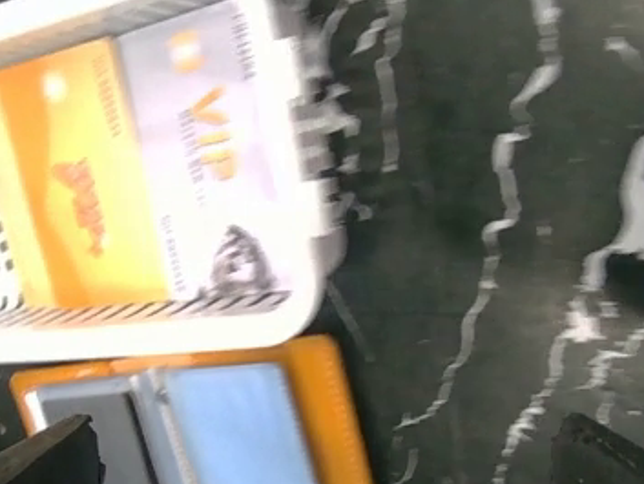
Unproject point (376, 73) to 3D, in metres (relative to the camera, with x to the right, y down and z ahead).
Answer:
(0.016, -0.048, 0.234)

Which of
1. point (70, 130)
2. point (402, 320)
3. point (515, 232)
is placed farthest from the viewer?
point (70, 130)

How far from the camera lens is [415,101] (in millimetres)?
230

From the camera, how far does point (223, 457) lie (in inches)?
10.58

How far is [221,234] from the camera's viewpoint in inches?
9.84

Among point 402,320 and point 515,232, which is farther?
point 402,320

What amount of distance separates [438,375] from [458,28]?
0.333ft

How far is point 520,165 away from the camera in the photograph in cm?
21.9

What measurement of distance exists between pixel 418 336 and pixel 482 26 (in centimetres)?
9.1

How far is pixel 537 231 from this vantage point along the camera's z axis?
22.1 cm

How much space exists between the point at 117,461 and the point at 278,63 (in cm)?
17.3

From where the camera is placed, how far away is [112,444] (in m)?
0.30

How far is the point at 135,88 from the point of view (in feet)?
0.84

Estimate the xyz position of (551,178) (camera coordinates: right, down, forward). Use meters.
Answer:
(0.062, -0.017, 0.216)

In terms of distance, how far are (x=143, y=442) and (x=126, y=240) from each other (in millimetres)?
78

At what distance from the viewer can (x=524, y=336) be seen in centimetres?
22.8

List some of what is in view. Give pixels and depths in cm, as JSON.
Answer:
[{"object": "credit cards", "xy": [106, 154], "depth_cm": 26.6}]

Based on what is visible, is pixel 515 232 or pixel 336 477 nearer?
pixel 515 232
